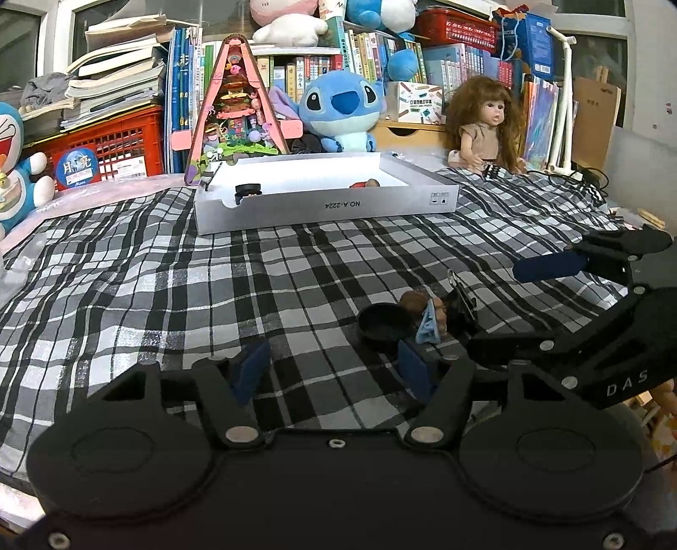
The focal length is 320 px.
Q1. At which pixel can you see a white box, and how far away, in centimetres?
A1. 325,207, 31.7cm

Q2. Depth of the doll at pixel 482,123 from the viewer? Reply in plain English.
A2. Maybe 58.7cm.

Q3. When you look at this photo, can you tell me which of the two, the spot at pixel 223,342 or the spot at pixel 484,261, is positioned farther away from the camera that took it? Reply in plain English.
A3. the spot at pixel 484,261

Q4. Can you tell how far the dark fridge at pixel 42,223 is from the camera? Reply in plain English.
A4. I can't find the dark fridge in this picture.

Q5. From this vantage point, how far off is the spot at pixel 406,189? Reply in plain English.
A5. Depth: 33.7cm.

